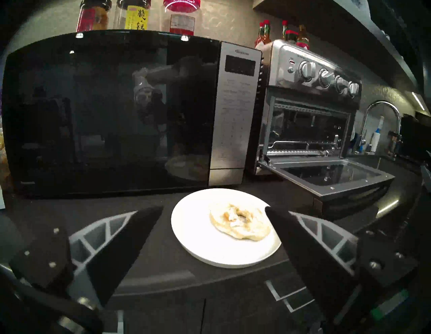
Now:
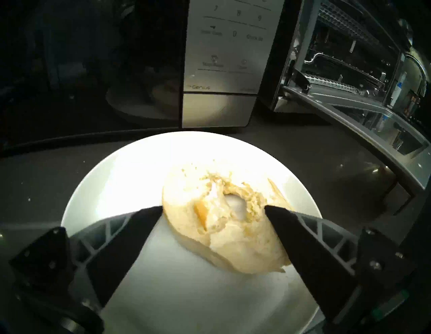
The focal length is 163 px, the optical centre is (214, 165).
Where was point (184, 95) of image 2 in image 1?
[210, 170]
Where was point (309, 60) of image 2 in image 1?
[271, 146]
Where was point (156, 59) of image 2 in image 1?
[199, 156]
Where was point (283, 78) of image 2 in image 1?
[257, 157]
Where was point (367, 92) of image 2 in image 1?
[327, 151]
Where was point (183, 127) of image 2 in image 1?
[209, 185]
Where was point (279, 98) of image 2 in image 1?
[257, 167]
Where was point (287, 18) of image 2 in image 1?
[256, 128]
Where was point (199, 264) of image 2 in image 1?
[224, 235]
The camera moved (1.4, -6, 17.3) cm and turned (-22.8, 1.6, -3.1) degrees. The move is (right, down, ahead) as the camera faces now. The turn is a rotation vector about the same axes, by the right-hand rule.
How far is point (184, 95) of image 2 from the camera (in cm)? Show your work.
Match in image 1: (210, 170)
Lens distortion: small
With the camera's turn undone = (210, 170) rotated by (22.8, -1.6, 3.1) degrees = (207, 102)
Disparity in x = 207 - 184 = 23 px
Pixels from centre = 207 - 214 = -7 px
Depth = (focal length * move right - pixels from centre * move ahead) / disparity = (163 * 1.4 - (-7) * 17.3) / 23 = (228.2 - (-121.1)) / 23 = 349.3 / 23 = 15.2 cm
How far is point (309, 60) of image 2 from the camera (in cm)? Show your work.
Match in image 1: (271, 146)
Lens distortion: too large to triangulate
Estimated depth ~ 19.5 cm
